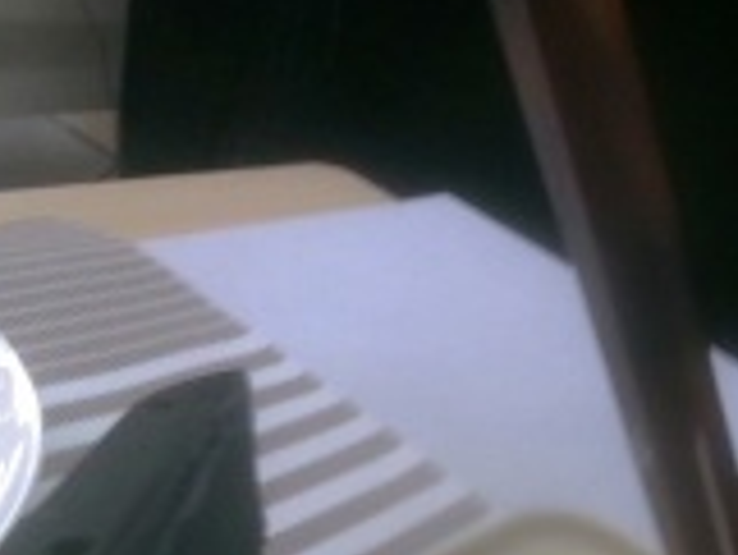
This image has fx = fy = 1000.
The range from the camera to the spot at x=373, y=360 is 432 millimeters.
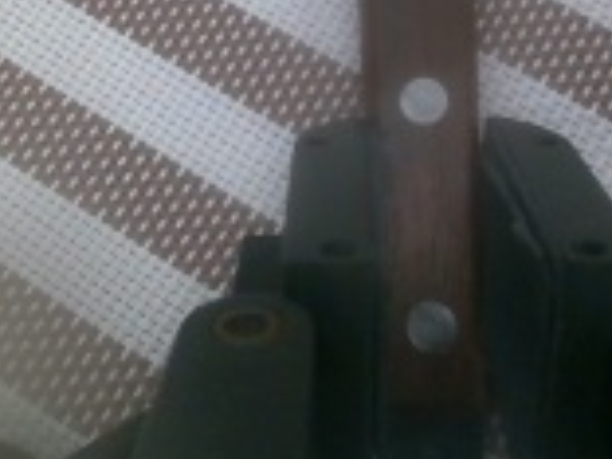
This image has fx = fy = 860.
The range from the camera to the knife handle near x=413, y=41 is 91 millimeters.
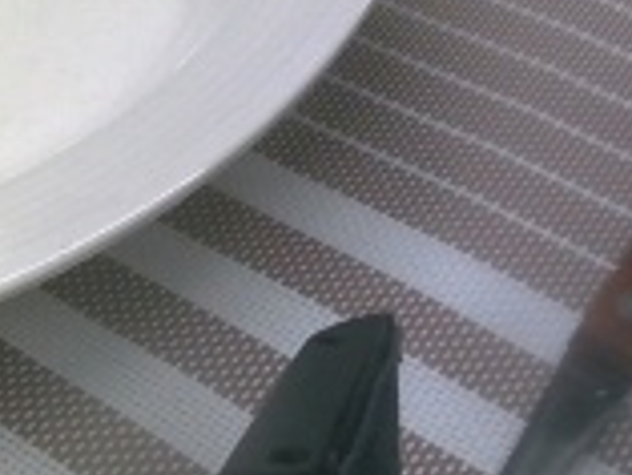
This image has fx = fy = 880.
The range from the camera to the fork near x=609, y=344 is 132 millimeters.
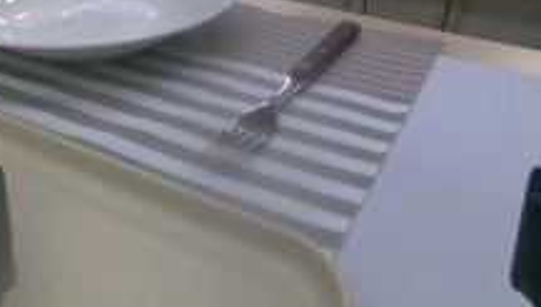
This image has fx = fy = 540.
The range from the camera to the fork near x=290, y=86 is 332 millimeters.
